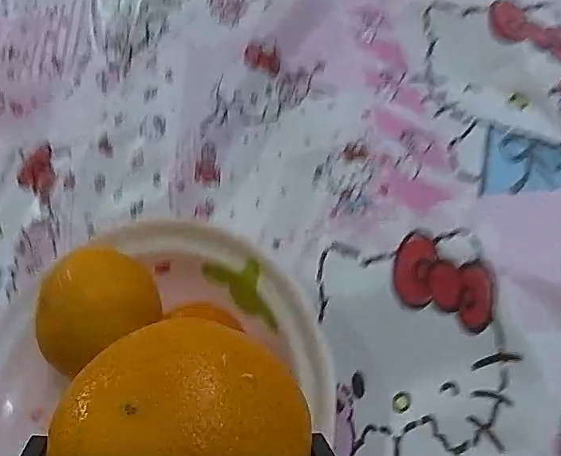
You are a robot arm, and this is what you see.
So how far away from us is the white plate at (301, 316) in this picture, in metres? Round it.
0.19 metres, roughly.
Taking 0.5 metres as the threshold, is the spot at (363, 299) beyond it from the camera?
No
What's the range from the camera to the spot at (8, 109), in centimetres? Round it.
Around 37 centimetres.
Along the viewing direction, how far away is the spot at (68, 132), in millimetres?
327 millimetres, roughly.
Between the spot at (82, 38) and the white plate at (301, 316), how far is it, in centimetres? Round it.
It's about 35 centimetres.
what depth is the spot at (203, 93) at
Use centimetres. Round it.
It's about 28 centimetres away.
